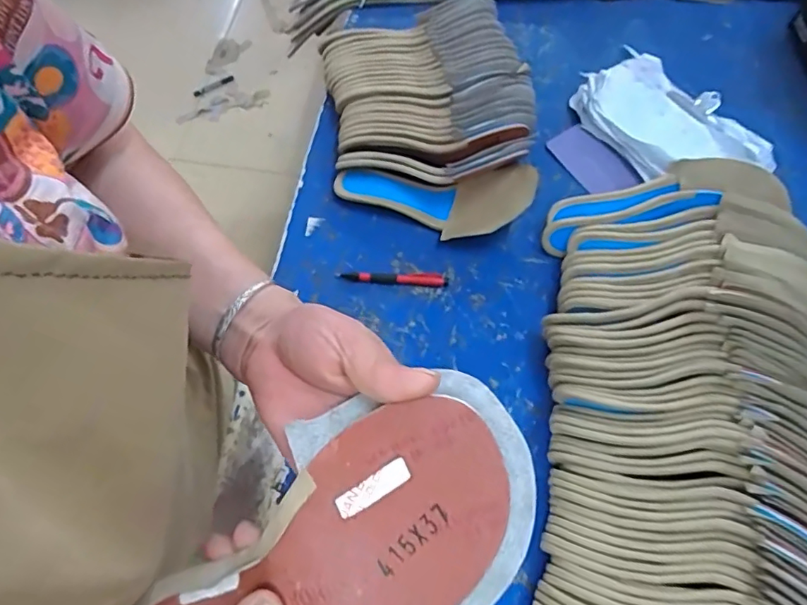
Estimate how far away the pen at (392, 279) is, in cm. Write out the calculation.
Edges: (341, 277), (446, 280)
Real size across the line of sight ≈ 12.3 cm
Apparent size = sqrt((446 - 341)^2 + (280 - 277)^2) = 105 px
Focal length ≈ 520 px
Distance = focal length * real size / apparent size = 520 * 12.3 / 105 = 60.9 cm
